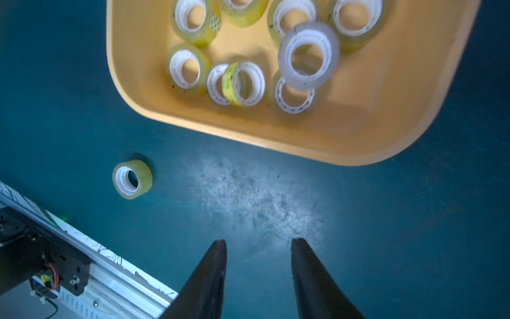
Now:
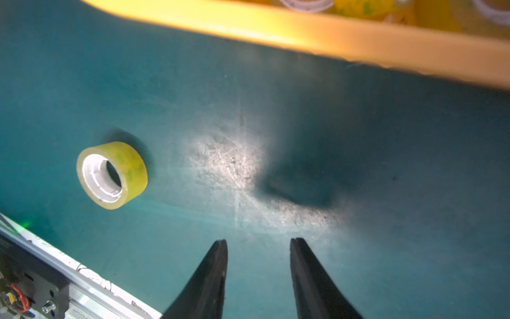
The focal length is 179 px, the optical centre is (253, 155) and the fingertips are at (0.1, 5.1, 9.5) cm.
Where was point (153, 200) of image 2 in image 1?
[155, 194]
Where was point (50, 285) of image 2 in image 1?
[78, 262]
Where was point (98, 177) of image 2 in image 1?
[124, 180]
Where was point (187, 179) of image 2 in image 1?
[175, 181]
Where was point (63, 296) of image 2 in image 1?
[85, 273]
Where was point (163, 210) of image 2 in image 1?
[160, 201]
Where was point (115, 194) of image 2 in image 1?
[133, 190]
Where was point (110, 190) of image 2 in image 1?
[130, 188]
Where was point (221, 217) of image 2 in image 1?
[194, 203]
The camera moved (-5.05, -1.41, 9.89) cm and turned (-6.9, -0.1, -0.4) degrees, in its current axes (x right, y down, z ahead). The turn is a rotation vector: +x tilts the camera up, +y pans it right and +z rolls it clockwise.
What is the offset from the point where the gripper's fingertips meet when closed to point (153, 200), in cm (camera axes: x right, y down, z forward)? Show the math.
Match in image 1: (155, 194)
Lens distortion: small
With the camera's turn undone = (155, 194) rotated by (6.9, 0.1, 0.4) degrees = (157, 171)
Shift in y = 171 − 200 = -29 px
Pixels from centre = 171 − 155 = 16 px
Depth = (focal length × move down − pixels from centre × move ahead) ÷ shift = (179 × (-1.41) − 16 × 9.89) ÷ (-29) = (-252.39 − 158.24) ÷ (-29) = -410.63 ÷ (-29) = 14.2 cm
Right of the camera ≈ -8.0 cm
Down from the camera ≈ 3.3 cm
Offset = (right, down, depth) − fingertips = (-8.0, 3.3, 14.2) − (0.1, 5.1, 9.5) = (-8.1, -1.8, 4.7) cm
Is that point where the fingertips would close? no
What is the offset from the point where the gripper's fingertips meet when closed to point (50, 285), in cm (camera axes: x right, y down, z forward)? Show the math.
Match in image 1: (78, 262)
Lens distortion: small
With the camera's turn undone = (78, 262) rotated by (6.9, 0.1, 0.4) degrees = (88, 233)
Shift in y = 233 − 285 = -52 px
Pixels from centre = 233 − 155 = 78 px
Depth = (focal length × move down − pixels from centre × move ahead) ÷ shift = (179 × (-1.41) − 78 × 9.89) ÷ (-52) = (-252.39 − 771.42) ÷ (-52) = -1023.81 ÷ (-52) = 19.7 cm
Right of the camera ≈ -22.4 cm
Down from the camera ≈ 13.4 cm
Offset = (right, down, depth) − fingertips = (-22.4, 13.4, 19.7) − (0.1, 5.1, 9.5) = (-22.5, 8.3, 10.2) cm
Is that point where the fingertips would close? no
